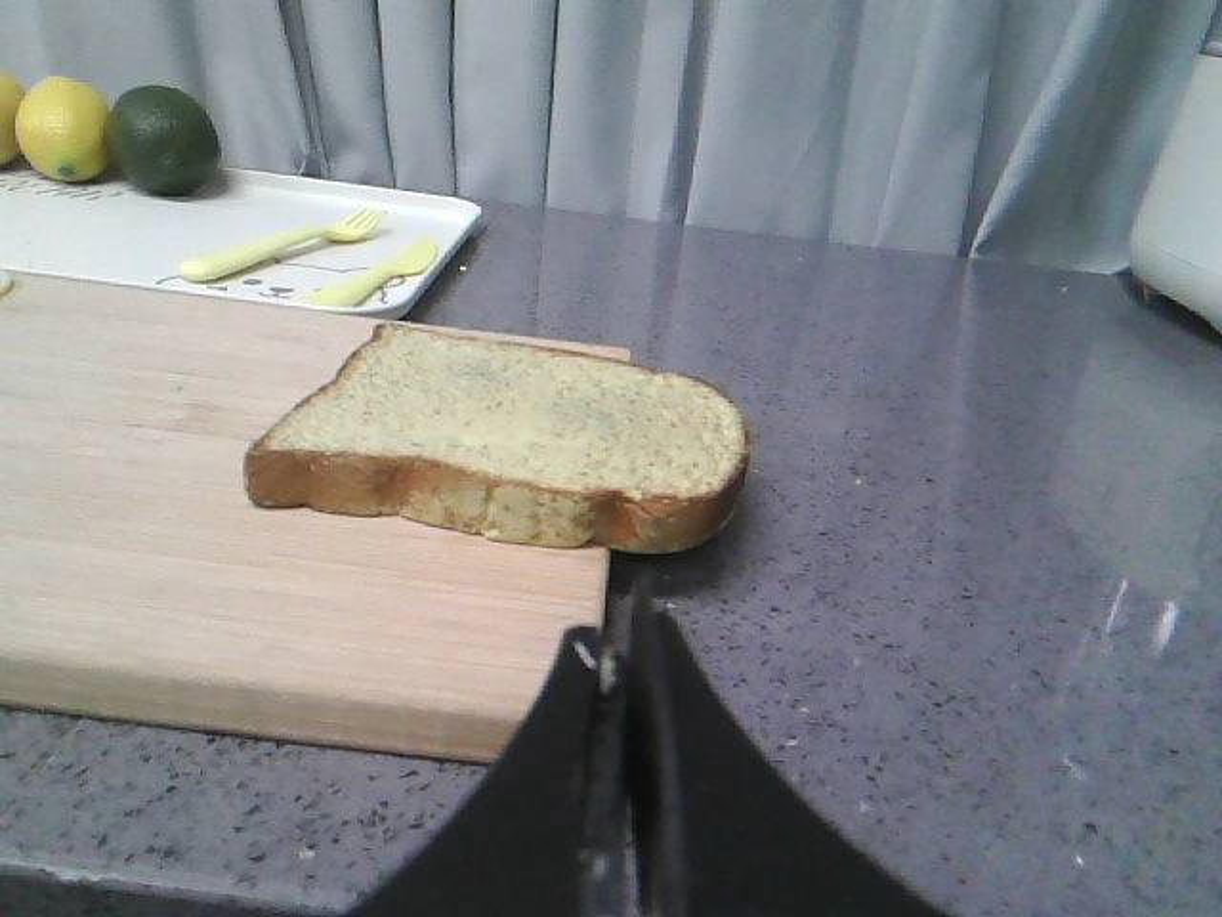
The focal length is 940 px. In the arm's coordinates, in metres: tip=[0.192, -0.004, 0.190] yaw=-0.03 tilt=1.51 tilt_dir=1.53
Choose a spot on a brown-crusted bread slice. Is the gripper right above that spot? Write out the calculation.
Brown-crusted bread slice: pixel (524, 444)
Going straight down, the gripper lands: below the picture
Error right in the picture ~ -0.026 m
Error up in the picture ~ 0.165 m
Picture right, in the arm's axes = (cos(yaw), sin(yaw)) = (cos(-0.03), sin(-0.03)) = (1.000, -0.030)
Picture up, in the arm's axes = (-sin(yaw), cos(yaw)) = (0.030, 1.000)
Move = error right * picture right + error up * picture up = -0.026 * (1.000, -0.030) + 0.165 * (0.030, 1.000) = (-0.021, 0.166) m
Target = tip + move = (0.192, -0.004) + (-0.021, 0.166) = (0.171, 0.162) m
Distance to move = sqrt((-0.021)**2 + 0.166**2) = 0.167 m
Lined up (within 0.02 m)? 0.167 >= 0.02, so no
